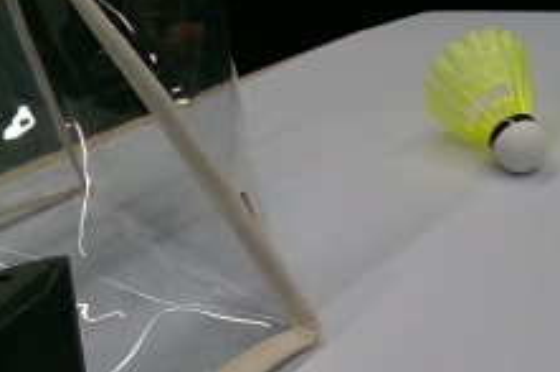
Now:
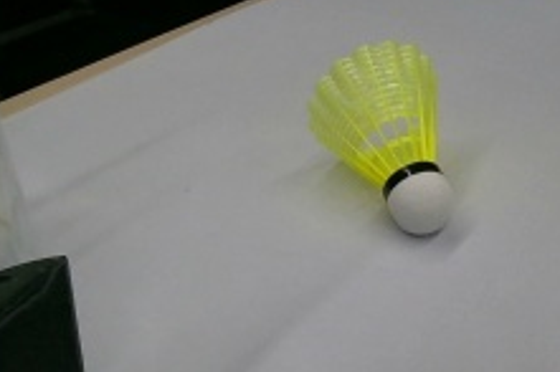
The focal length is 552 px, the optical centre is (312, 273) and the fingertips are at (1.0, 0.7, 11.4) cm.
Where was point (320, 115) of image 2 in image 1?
[435, 89]
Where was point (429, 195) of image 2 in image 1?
[528, 136]
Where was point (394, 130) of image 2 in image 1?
[497, 93]
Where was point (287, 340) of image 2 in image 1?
[418, 239]
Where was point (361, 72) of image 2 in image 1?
[469, 51]
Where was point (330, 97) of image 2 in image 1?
[444, 73]
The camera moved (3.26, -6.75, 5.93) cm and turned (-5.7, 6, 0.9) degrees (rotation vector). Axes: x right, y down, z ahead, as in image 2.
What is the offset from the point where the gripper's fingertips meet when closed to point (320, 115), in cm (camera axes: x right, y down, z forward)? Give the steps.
In image 1: (435, 89)
Lens distortion: small
With the camera's turn undone = (435, 89) rotated by (5.7, -6, -0.9) degrees = (376, 28)
Disparity in y = 28 - 115 = -87 px
Pixels from centre = 28 - 273 = -245 px
Depth = (focal length · move down - pixels from centre · move ahead) / disparity = (552 · (-6.75) - (-245) · 5.93) / (-87) = (-3726 - (-1452.85)) / (-87) = -2273.15 / (-87) = 26.1 cm
Right of the camera = (x - centre x) · depth / focal length = (320 - 312) · 26.1 / 552 = 0.4 cm
Down from the camera = (y - centre y) · depth / focal length = (115 - 273) · 26.1 / 552 = -7.5 cm
From the fingertips = (right, down, depth) - fingertips = (0.4, -7.5, 26.1) - (1.0, 0.7, 11.4) = (-0.6, -8.2, 14.7) cm
Would the fingertips close on that exact spot? no
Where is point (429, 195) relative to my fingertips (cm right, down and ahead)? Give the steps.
In image 1: (528, 136)
Lens distortion: small
With the camera's turn undone = (528, 136) rotated by (5.7, -6, -0.9) degrees = (467, 79)
Disparity in y = 79 - 195 = -116 px
Pixels from centre = 79 - 273 = -194 px
Depth = (focal length · move down - pixels from centre · move ahead) / disparity = (552 · (-6.75) - (-194) · 5.93) / (-116) = (-3726 - (-1150.42)) / (-116) = -2575.58 / (-116) = 22.2 cm
Right of the camera = (x - centre x) · depth / focal length = (429 - 312) · 22.2 / 552 = 4.7 cm
Down from the camera = (y - centre y) · depth / focal length = (195 - 273) · 22.2 / 552 = -3.1 cm
From the fingertips = (right, down, depth) - fingertips = (4.7, -3.1, 22.2) - (1.0, 0.7, 11.4) = (3.7, -3.8, 10.8) cm
Would the fingertips close on that exact spot? no
